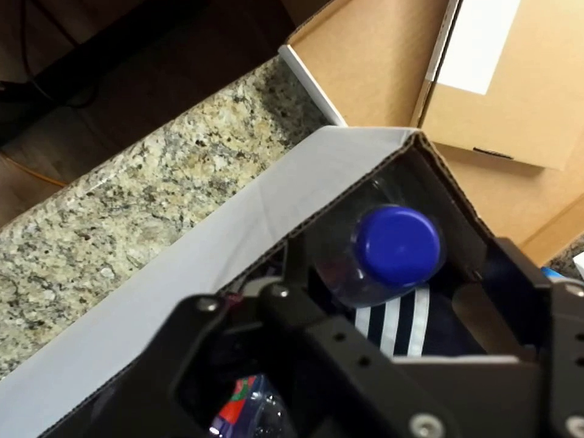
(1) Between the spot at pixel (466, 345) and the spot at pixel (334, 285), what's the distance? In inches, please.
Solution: 5.4 inches
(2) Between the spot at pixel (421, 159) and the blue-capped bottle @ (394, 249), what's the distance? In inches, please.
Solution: 1.8 inches
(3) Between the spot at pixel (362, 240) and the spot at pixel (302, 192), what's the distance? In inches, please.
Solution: 2.7 inches
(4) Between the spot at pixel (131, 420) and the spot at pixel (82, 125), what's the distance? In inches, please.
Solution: 50.2 inches
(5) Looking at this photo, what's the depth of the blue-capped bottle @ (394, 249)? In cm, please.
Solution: 16.0 centimeters
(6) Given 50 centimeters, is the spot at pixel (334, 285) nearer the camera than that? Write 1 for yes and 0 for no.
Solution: 1
